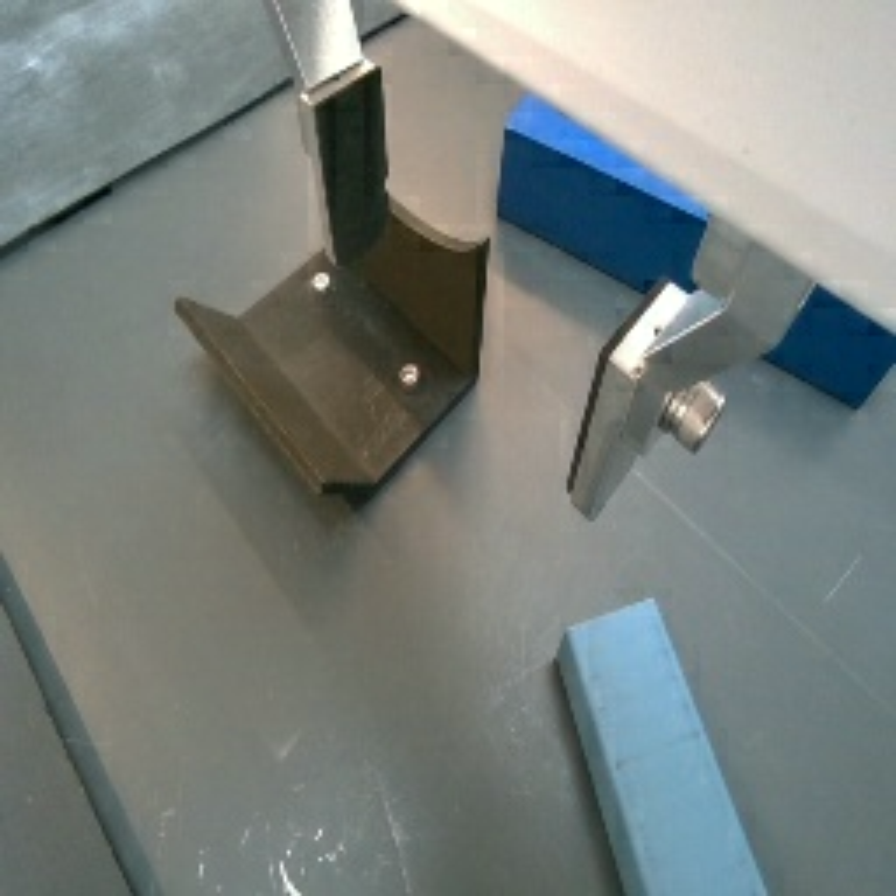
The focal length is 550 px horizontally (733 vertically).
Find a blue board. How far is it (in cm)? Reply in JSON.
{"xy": [673, 827], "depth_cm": 18.8}
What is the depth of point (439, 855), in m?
0.207
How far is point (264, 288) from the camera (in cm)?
33.6
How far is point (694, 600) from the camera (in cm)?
25.2
